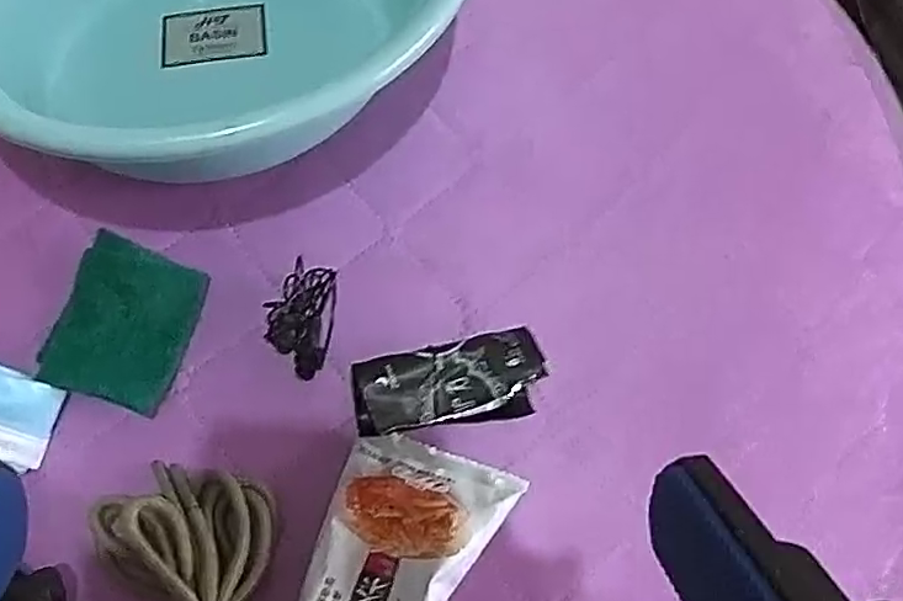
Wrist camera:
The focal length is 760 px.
narrower than 60 millimeters, the black packet at (465, 382)? Write 1 for yes and 0 for no.
1
how long is the black packet at (465, 382) actually, not in the image
79 millimeters
